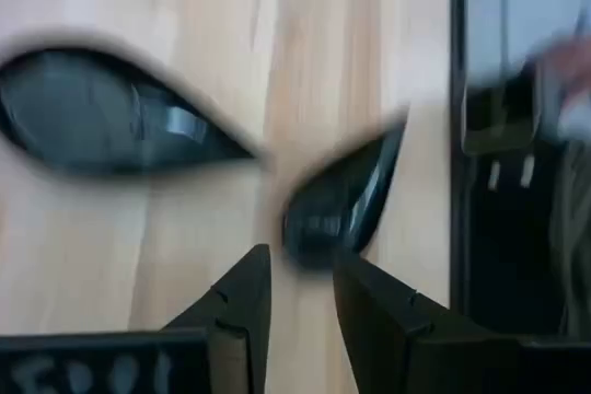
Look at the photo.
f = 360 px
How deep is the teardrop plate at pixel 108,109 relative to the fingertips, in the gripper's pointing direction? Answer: 0.043 m
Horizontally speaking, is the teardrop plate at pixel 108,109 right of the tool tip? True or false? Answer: false
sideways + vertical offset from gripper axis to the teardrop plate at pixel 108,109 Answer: left by 0.074 m; up by 0.042 m
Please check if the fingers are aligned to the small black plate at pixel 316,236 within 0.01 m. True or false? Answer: false
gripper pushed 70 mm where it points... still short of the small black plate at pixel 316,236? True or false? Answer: false
